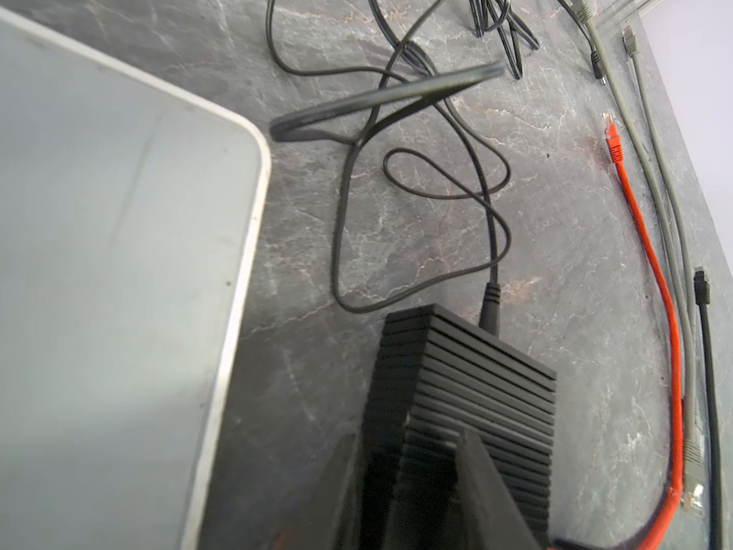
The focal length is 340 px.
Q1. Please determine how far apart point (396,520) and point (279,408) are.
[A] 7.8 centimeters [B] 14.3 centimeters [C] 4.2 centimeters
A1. [C]

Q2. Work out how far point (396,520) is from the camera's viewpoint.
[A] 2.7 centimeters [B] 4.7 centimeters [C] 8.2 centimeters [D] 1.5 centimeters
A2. [C]

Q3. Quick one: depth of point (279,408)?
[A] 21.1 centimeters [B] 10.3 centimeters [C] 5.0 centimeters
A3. [B]

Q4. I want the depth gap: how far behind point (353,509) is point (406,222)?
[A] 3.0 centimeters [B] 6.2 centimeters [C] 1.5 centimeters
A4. [B]

